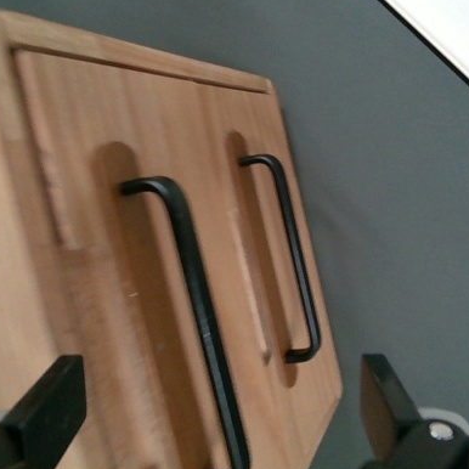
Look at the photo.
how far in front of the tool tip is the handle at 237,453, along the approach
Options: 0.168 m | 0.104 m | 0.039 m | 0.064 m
0.064 m
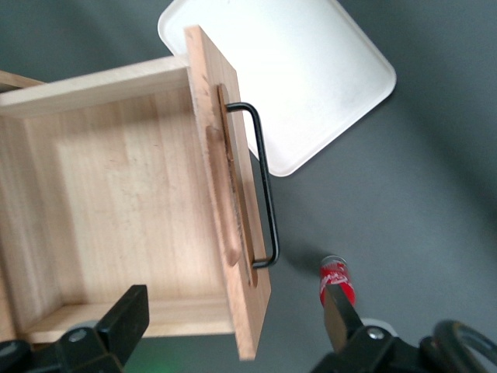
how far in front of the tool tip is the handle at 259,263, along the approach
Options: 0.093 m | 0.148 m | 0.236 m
0.148 m
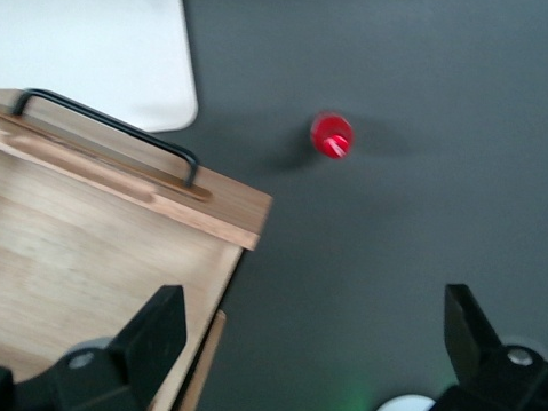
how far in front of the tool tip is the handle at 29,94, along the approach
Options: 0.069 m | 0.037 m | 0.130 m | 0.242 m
0.242 m
